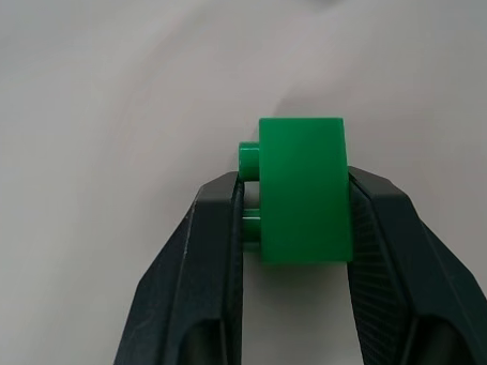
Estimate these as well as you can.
Looking at the green block, how wide is it, in centimetres? No need to be exact. Tell me briefly.

A grasp on the green block requires a jaw opening of about 2cm.

How long is the green block from one end to the other, in centimetres? No need to be exact. Tell me briefly.

The true length of the green block, not its pixel size, is 3cm.

Guess how far the green block is from the lens. (in centimetres) No need to be exact. Tell me briefly.

In this image, the depth of the green block is roughly 9cm.

